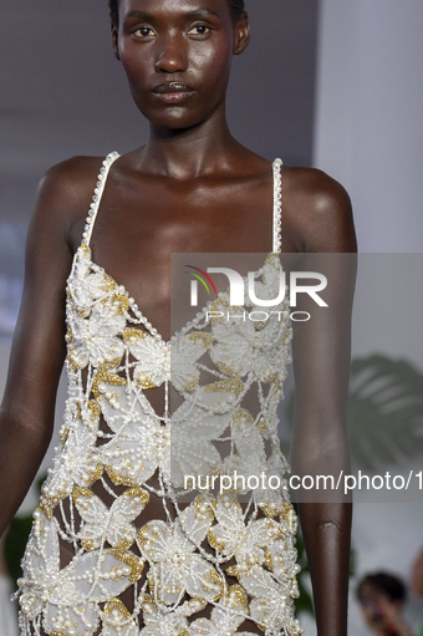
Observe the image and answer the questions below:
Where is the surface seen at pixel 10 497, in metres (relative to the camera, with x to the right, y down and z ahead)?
(-0.25, 0.22, 3.40)

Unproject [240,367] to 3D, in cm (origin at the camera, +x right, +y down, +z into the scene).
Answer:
(4, 6, 347)

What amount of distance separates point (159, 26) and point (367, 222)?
17.2ft

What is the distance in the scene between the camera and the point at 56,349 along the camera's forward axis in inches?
141

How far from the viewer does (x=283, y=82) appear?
24232 millimetres

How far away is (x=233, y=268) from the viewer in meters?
3.44

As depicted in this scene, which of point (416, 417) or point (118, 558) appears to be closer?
point (118, 558)

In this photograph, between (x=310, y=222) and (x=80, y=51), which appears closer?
(x=310, y=222)

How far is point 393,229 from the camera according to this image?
8492mm

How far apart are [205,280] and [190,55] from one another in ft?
0.94

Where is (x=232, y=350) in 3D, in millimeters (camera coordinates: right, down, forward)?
(26, 41, 3456)

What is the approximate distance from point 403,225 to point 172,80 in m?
5.22

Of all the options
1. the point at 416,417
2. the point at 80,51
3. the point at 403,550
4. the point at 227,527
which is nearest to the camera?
the point at 227,527

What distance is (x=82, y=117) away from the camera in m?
27.8

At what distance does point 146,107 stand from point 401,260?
621 cm

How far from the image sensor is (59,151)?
31.0 metres

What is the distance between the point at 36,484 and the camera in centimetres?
1595

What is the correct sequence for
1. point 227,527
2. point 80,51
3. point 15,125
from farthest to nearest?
point 15,125, point 80,51, point 227,527

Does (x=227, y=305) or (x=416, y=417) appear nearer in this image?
(x=227, y=305)

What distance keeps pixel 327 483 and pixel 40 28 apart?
1934 cm

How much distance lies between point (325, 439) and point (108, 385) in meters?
0.29

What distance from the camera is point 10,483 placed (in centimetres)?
342

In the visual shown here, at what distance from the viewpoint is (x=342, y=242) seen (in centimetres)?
348
